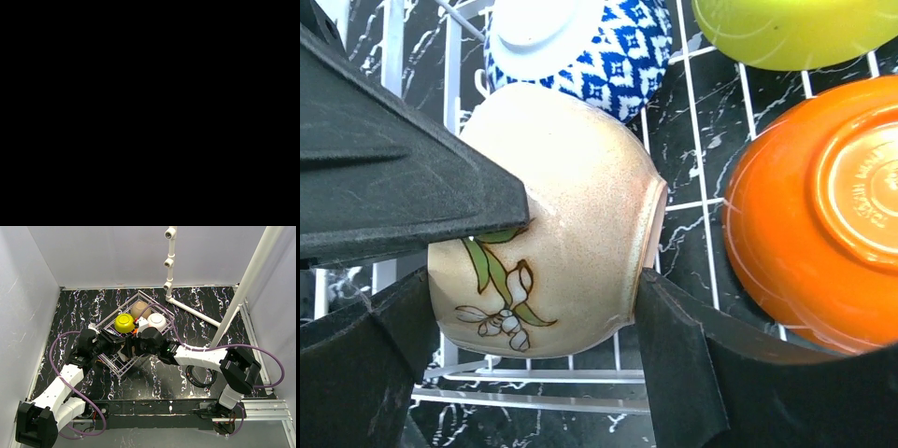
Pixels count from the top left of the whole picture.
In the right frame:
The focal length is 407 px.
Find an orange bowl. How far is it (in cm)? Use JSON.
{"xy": [853, 206], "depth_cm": 12.9}
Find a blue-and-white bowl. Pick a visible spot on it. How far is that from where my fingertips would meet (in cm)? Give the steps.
Where the fingertips would meet: at (535, 276), depth ~ 14.9 cm
Blue-and-white bowl: at (599, 47), depth ~ 19.8 cm
Ahead = object depth - fingertip depth = 19.8 - 14.9 = 4.9 cm
Right of the fingertips ~ 2.9 cm
Down from the fingertips ~ -10.6 cm
Total distance = sqrt(ahead**2 + right**2 + down**2) = sqrt(4.9**2 + 2.9**2 + (-10.6)**2) = 12.0 cm
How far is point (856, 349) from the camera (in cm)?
14.8
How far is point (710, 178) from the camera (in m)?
0.248
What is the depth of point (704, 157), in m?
0.251
